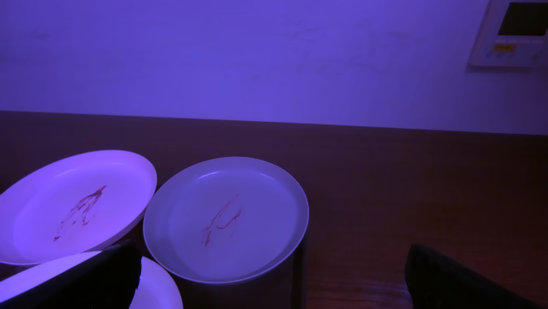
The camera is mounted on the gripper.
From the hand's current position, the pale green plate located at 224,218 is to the left.
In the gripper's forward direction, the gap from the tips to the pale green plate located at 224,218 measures 20 cm.
